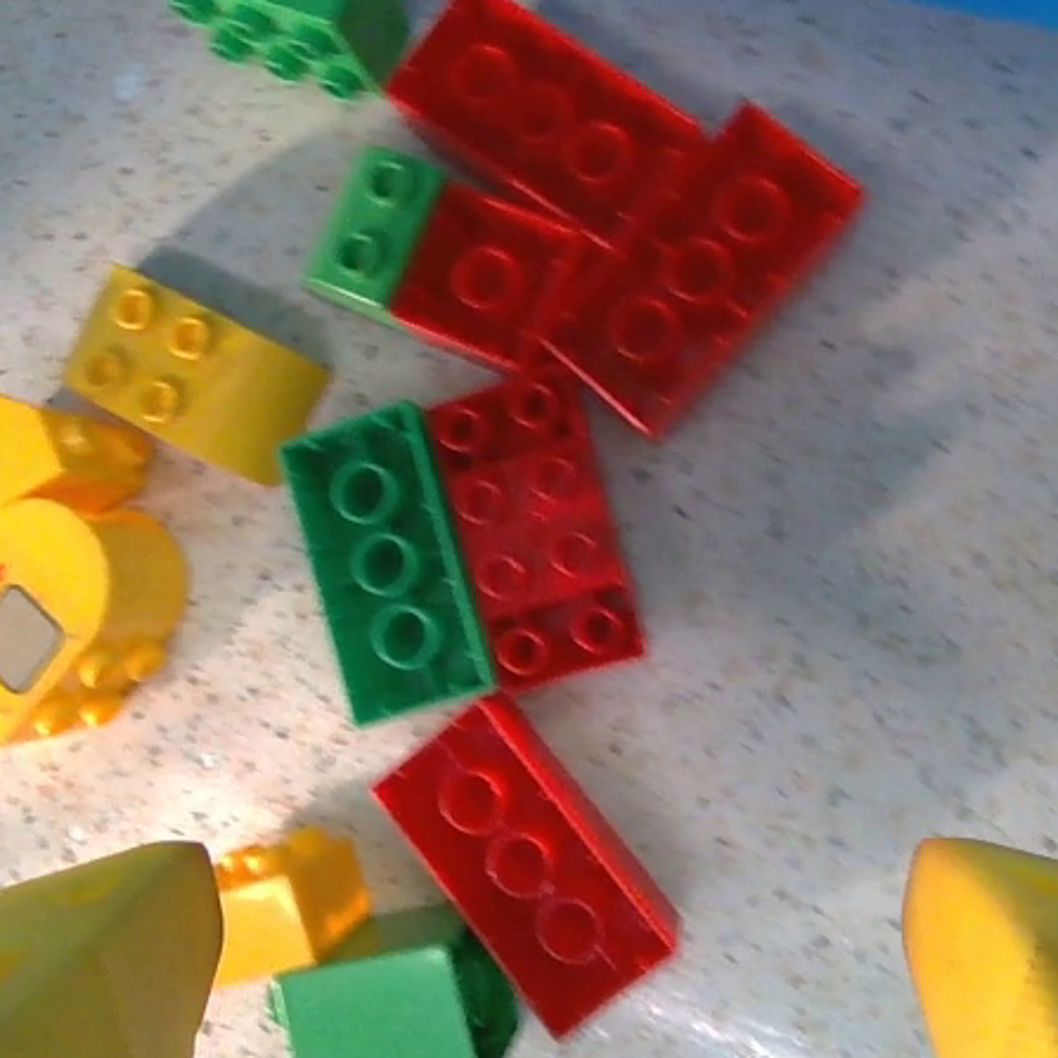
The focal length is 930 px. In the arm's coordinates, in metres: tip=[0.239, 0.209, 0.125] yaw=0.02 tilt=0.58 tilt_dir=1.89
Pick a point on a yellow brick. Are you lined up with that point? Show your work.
Yellow brick: pixel (218, 391)
Where the gripper would land: (653, 746)
Error right in the image ~ -0.095 m
Error up in the image ~ 0.079 m
Image right, in the arm's axes = (cos(yaw), sin(yaw)) = (cos(0.02), sin(0.02)) = (1.000, 0.020)
Image up, in the arm's axes = (-sin(yaw), cos(yaw)) = (-0.020, 1.000)
Move = error right * image right + error up * image up = -0.095 * (1.000, 0.020) + 0.079 * (-0.020, 1.000) = (-0.097, 0.077) m
Goal = tip + move = (0.239, 0.209) + (-0.097, 0.077) = (0.142, 0.286) m
Length of the move = sqrt((-0.097)**2 + 0.077**2) = 0.124 m
Lined up (within 0.02 m)? 0.124 >= 0.02, so no
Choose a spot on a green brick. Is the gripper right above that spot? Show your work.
Green brick: pixel (365, 488)
Where the gripper would land: (653, 746)
Error right in the image ~ -0.060 m
Error up in the image ~ 0.056 m
Image right, in the arm's axes = (cos(yaw), sin(yaw)) = (cos(0.02), sin(0.02)) = (1.000, 0.020)
Image up, in the arm's axes = (-sin(yaw), cos(yaw)) = (-0.020, 1.000)
Move = error right * image right + error up * image up = -0.060 * (1.000, 0.020) + 0.056 * (-0.020, 1.000) = (-0.061, 0.055) m
Goal = tip + move = (0.239, 0.209) + (-0.061, 0.055) = (0.178, 0.264) m
Length of the move = sqrt((-0.061)**2 + 0.055**2) = 0.082 m
Lined up (within 0.02 m)? 0.082 >= 0.02, so no
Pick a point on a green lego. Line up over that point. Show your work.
Green lego: pixel (330, 24)
Where the gripper would land: (653, 746)
Error right in the image ~ -0.063 m
Error up in the image ~ 0.153 m
Image right, in the arm's axes = (cos(yaw), sin(yaw)) = (cos(0.02), sin(0.02)) = (1.000, 0.020)
Image up, in the arm's axes = (-sin(yaw), cos(yaw)) = (-0.020, 1.000)
Move = error right * image right + error up * image up = -0.063 * (1.000, 0.020) + 0.153 * (-0.020, 1.000) = (-0.066, 0.152) m
Goal = tip + move = (0.239, 0.209) + (-0.066, 0.152) = (0.173, 0.361) m
Length of the move = sqrt((-0.066)**2 + 0.152**2) = 0.166 m
Lined up already (within 0.02 m)? 0.166 >= 0.02, so no
